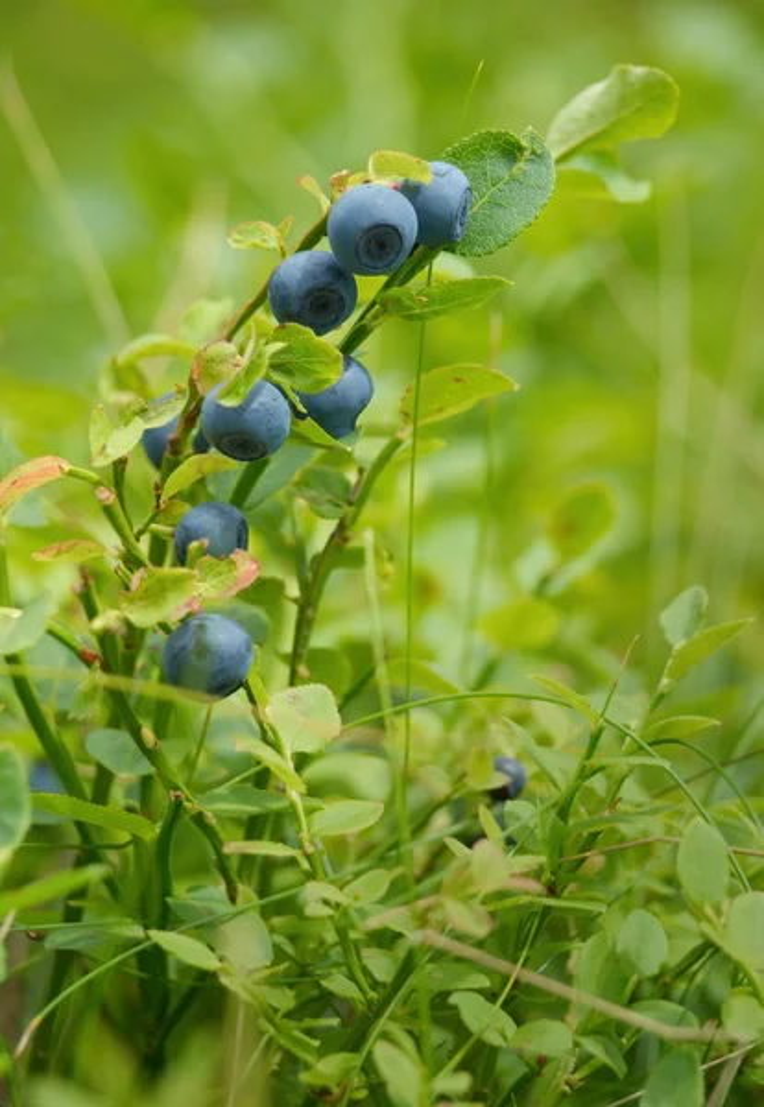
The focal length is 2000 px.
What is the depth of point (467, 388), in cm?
19.3
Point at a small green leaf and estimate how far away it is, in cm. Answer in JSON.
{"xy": [502, 187], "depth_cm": 18.1}
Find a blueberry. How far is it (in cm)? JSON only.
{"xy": [371, 229], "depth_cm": 16.9}
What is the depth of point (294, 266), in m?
0.173
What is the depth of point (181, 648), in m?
0.168
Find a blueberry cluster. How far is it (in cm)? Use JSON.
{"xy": [338, 406], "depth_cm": 17.8}
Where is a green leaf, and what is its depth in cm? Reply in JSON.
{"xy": [441, 297], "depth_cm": 17.8}
